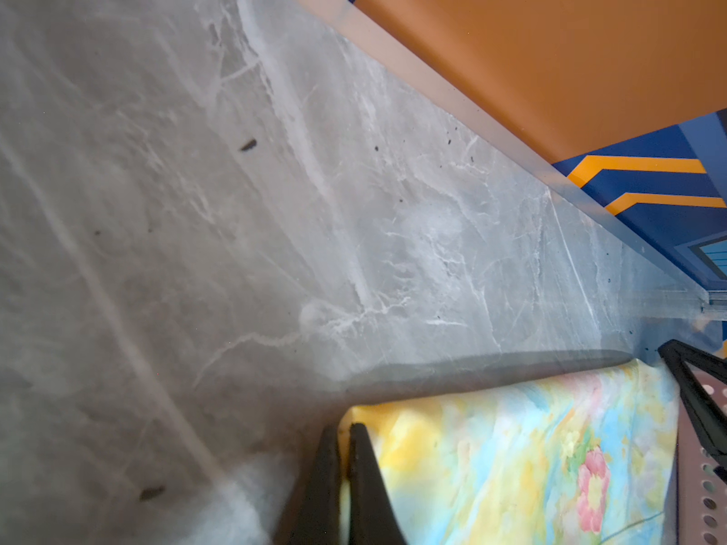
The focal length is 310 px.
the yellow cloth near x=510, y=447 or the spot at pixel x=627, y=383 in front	the yellow cloth near x=510, y=447
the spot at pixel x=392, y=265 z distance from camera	13.0cm
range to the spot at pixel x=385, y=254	12.7cm
